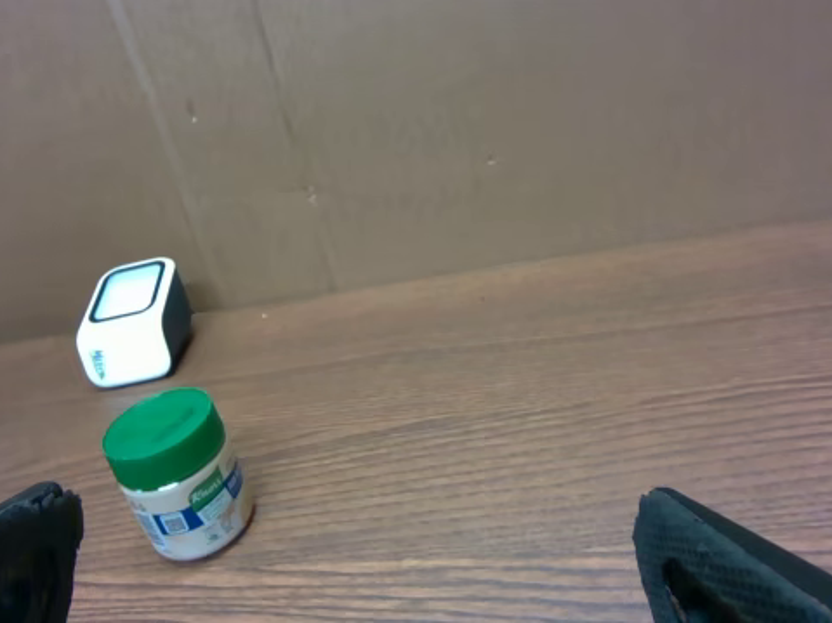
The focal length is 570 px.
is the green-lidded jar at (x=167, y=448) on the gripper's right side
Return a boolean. False
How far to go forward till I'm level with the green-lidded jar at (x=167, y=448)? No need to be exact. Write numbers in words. Seventeen centimetres.
